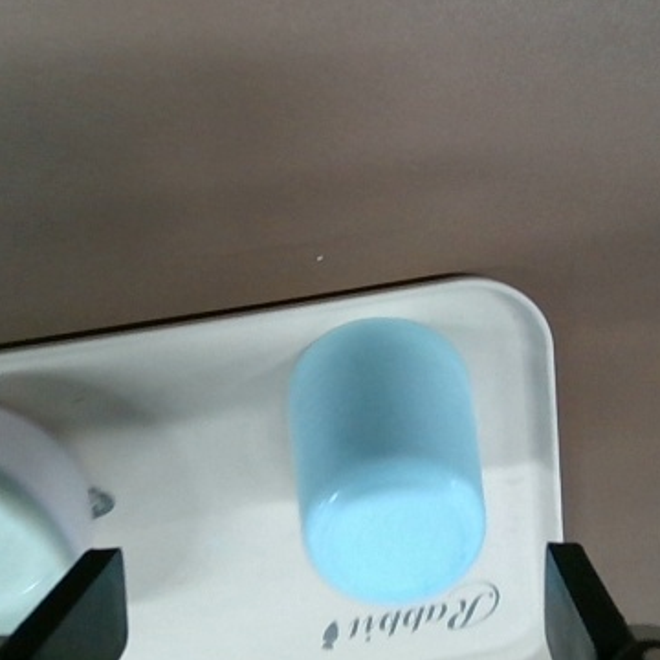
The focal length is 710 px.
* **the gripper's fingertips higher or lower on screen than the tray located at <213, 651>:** higher
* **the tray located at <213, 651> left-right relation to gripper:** left
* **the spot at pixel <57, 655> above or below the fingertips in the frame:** below
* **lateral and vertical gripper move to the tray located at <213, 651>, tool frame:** left 7.1cm, then down 12.4cm
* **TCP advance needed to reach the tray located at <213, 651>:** 16.1cm
